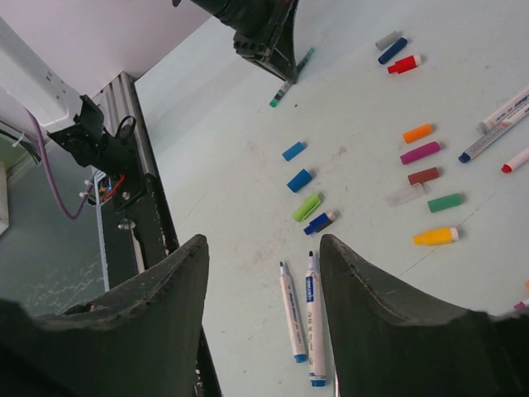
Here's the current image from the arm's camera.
The approach depth from the fingertips to the yellow cap at <440, 236> is about 11 centimetres.
From the fingertips, the distance to the orange cap at <423, 130> comes to 33 centimetres.
The white pen at <284, 280> is located 27 centimetres from the end effector's fingertips.
Relative to the end effector, the yellow cap at <440, 236> falls on the right.
